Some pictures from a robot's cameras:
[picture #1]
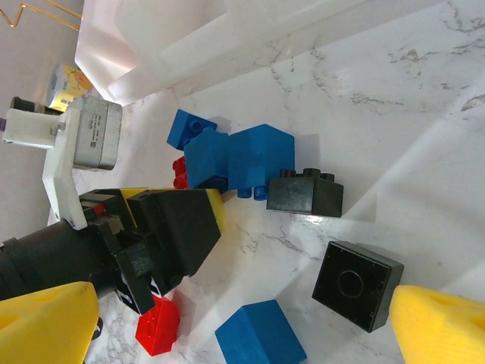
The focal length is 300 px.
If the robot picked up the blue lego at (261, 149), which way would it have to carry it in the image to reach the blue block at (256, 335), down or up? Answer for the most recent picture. Down.
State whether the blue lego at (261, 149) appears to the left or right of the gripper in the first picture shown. Right.
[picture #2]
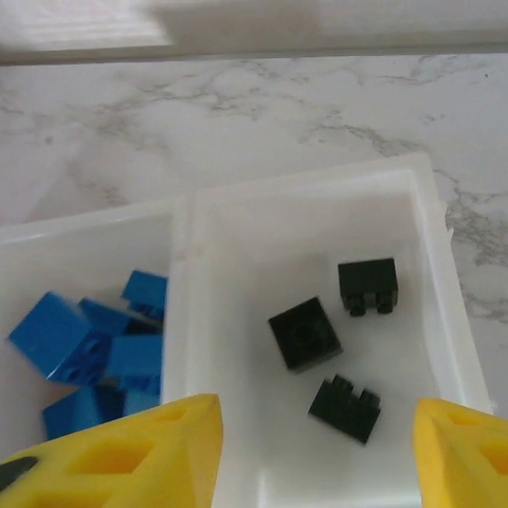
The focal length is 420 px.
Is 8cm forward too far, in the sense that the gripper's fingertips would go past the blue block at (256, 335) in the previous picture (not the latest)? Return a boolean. True
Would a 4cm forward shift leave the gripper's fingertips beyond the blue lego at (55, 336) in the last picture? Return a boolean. False
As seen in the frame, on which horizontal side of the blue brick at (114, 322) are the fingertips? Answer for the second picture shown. Right.
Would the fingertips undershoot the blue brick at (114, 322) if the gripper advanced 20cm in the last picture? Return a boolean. False
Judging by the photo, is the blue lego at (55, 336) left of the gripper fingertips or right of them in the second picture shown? Left.
